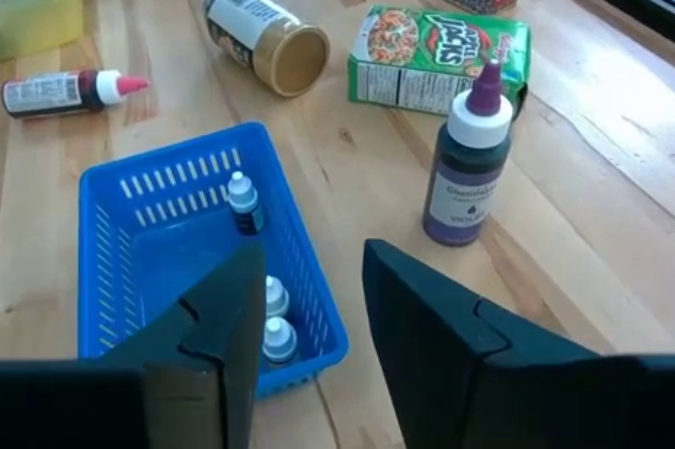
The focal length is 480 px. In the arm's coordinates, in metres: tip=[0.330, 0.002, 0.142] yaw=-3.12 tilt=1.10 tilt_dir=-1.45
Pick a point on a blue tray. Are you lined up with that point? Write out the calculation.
Blue tray: pixel (157, 231)
Going straight down, the gripper lands at: (359, 437)
Error right in the image ≈ -0.118 m
Error up in the image ≈ 0.125 m
Image right, in the arm's axes = (cos(yaw), sin(yaw)) = (cos(-3.12), sin(-3.12)) = (-1.000, -0.022)
Image up, in the arm's axes = (-sin(yaw), cos(yaw)) = (0.022, -1.000)
Move = error right * image right + error up * image up = -0.118 * (-1.000, -0.022) + 0.125 * (0.022, -1.000) = (0.121, -0.122) m
Goal = tip + move = (0.330, 0.002) + (0.121, -0.122) = (0.451, -0.120) m
Length of the move = sqrt(0.121^2 + (-0.122)^2) = 0.172 m
Lined up (within 0.02 m)? 0.172 >= 0.02, so no
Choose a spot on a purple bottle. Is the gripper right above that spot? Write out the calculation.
Purple bottle: pixel (472, 153)
Going straight down, the gripper lands at: (359, 437)
Error right in the image ≈ 0.067 m
Error up in the image ≈ 0.103 m
Image right, in the arm's axes = (cos(yaw), sin(yaw)) = (cos(-3.12), sin(-3.12)) = (-1.000, -0.022)
Image up, in the arm's axes = (-sin(yaw), cos(yaw)) = (0.022, -1.000)
Move = error right * image right + error up * image up = 0.067 * (-1.000, -0.022) + 0.103 * (0.022, -1.000) = (-0.065, -0.104) m
Goal = tip + move = (0.330, 0.002) + (-0.065, -0.104) = (0.265, -0.102) m
Length of the move = sqrt((-0.065)^2 + (-0.104)^2) = 0.123 m
Lined up (within 0.02 m)? 0.123 >= 0.02, so no
